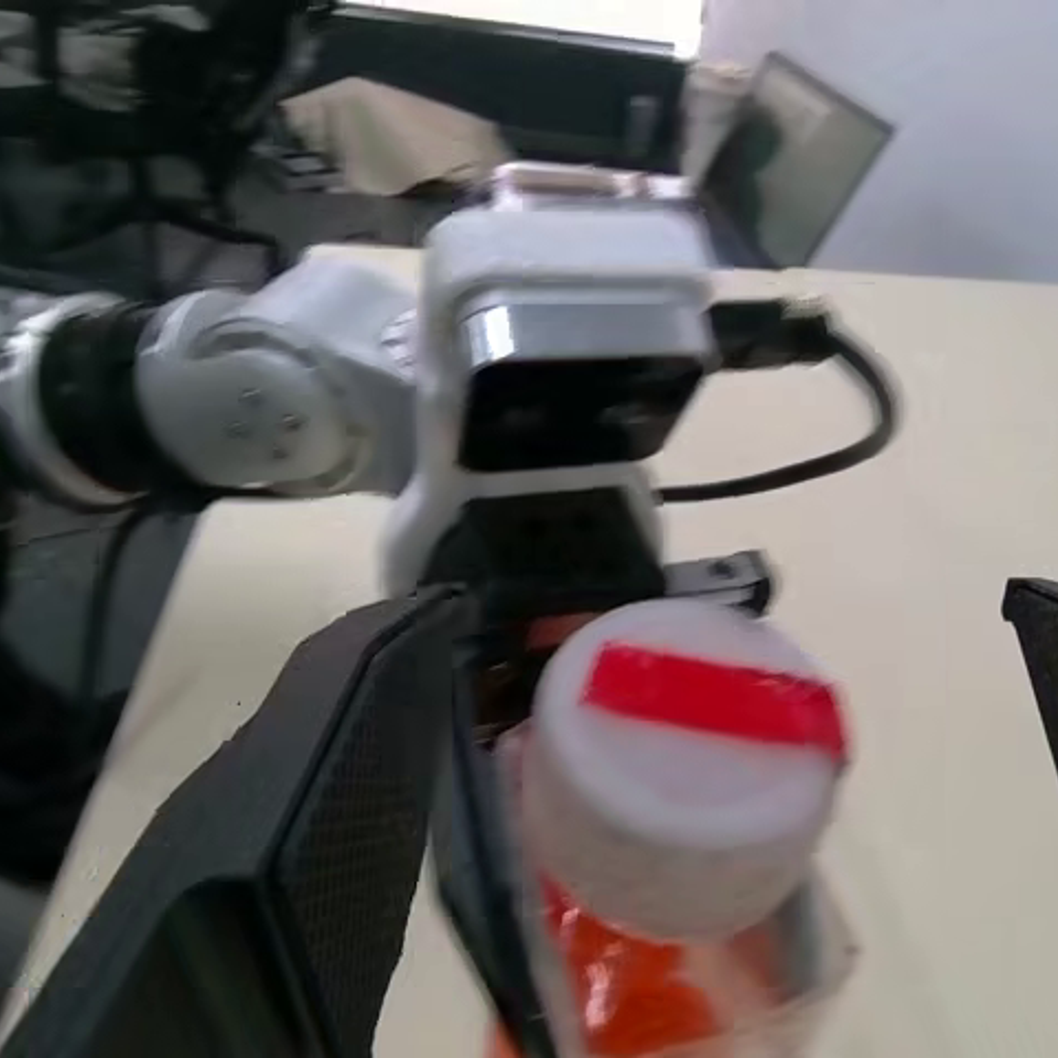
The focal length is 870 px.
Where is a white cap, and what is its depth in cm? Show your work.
Position in the image: (686, 748)
Edges: (639, 930), (720, 607)
Size in the image = sqrt((720 - 639)**2 + (930 - 607)**2) = 333 px
True size ~ 4.3 cm
Distance from the camera = focal length * true size / size in the image = 870 * 4.3 / 333 = 11.2 cm
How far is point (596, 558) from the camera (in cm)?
17.7
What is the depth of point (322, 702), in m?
0.070
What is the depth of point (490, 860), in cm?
12.2
